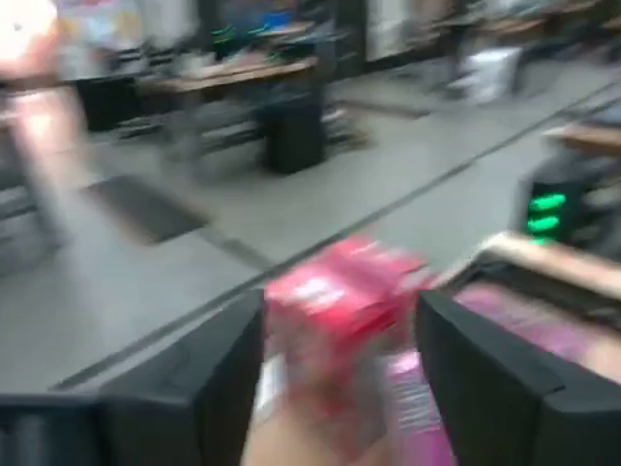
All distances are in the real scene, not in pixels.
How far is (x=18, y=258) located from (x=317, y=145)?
240.7 cm

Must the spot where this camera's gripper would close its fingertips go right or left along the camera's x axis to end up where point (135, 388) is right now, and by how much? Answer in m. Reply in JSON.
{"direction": "left", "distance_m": 0.033}

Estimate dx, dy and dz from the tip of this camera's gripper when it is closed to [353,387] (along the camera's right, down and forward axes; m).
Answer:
(0.017, 0.074, 0.145)

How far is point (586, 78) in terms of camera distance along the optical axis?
5164mm

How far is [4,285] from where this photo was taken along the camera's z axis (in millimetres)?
2389

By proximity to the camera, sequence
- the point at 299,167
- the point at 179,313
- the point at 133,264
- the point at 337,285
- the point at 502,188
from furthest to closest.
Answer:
the point at 299,167
the point at 502,188
the point at 133,264
the point at 179,313
the point at 337,285

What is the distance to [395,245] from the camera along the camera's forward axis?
99.85 inches

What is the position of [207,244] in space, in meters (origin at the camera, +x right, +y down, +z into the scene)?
(-0.661, 0.071, 2.691)

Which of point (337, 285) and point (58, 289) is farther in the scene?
point (58, 289)

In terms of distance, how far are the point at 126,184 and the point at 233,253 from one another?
5.434 ft

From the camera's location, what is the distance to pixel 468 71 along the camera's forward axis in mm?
5311

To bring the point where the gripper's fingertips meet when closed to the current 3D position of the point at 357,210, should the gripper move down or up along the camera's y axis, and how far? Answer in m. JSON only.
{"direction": "up", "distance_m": 0.180}

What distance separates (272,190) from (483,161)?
6.126ft

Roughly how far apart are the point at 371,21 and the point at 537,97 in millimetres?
2258

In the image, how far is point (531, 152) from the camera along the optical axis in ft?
12.474

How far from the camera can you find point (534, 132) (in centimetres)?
430.2

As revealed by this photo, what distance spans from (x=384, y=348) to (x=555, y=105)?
561.3 centimetres

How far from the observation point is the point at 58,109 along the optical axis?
13.365 ft

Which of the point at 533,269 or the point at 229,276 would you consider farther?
the point at 229,276

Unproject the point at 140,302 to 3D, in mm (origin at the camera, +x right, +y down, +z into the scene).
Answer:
(-891, 363, 2181)

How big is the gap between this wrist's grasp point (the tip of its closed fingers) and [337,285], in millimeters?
163

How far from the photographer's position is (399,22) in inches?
197.90

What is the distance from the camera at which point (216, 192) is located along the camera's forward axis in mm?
3431

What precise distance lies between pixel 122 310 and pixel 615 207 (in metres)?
2.679

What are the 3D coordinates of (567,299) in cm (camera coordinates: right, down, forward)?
(39.9, 10.4, 64.7)

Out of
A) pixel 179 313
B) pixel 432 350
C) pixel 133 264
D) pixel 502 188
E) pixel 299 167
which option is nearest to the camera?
pixel 432 350
